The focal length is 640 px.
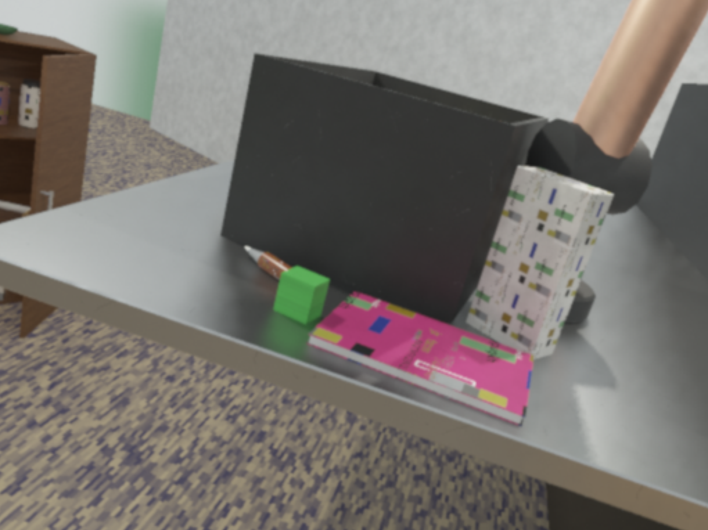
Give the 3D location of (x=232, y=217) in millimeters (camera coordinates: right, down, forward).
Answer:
(-147, -57, 771)

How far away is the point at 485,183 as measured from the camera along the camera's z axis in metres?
0.653

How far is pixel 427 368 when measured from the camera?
562 millimetres

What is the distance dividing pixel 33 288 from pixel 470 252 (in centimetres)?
42.6

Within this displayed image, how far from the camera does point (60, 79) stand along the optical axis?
1.837m

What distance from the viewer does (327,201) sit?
72.1 cm

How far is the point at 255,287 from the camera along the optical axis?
26.10 inches

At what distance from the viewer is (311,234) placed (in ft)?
2.421

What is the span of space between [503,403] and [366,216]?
0.265m

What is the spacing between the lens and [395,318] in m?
0.649

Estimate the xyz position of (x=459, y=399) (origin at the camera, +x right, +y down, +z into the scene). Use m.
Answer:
(0.089, 0.113, 0.541)

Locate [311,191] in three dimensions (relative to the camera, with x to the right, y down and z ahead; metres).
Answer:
(-0.049, -0.083, 0.725)

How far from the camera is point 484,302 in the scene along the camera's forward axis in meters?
0.692

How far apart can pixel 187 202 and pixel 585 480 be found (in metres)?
0.609

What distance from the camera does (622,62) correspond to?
700mm

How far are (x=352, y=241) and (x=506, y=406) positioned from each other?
0.882 feet

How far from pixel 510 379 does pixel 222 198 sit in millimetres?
527

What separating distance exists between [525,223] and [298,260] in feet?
0.863
